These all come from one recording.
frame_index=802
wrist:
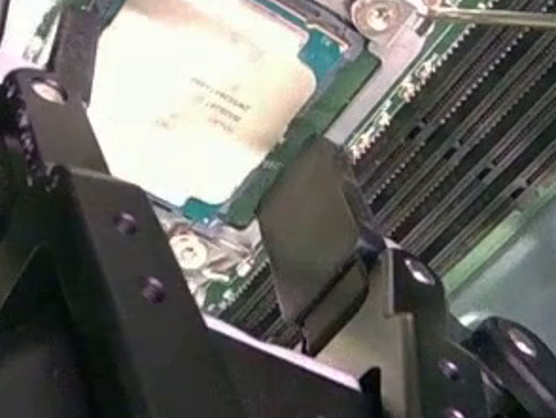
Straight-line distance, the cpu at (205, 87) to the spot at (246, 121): 0.012m.
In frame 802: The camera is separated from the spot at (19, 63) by 0.119m.
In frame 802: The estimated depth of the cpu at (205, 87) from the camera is 0.153m.
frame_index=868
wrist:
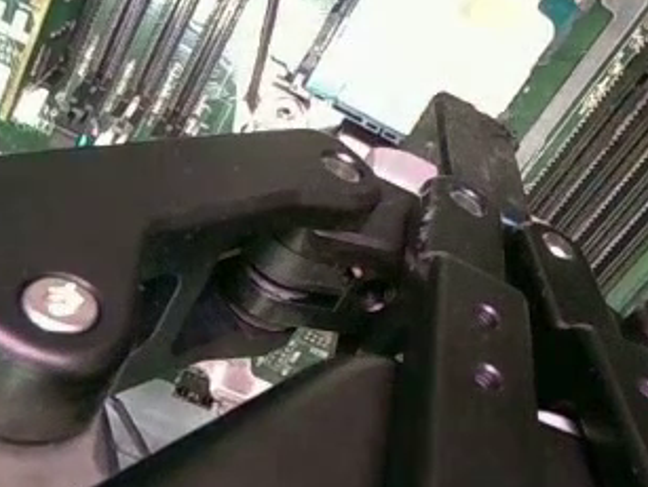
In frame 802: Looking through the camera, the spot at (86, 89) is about 0.119m away.
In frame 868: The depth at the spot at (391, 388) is 0.084m.
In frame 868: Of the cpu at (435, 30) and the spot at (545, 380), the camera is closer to the spot at (545, 380).
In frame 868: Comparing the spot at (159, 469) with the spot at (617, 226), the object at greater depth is the spot at (617, 226).
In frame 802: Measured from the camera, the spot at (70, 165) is 0.093m away.
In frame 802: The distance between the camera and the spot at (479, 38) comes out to 0.162m.
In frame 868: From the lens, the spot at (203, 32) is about 0.204m away.
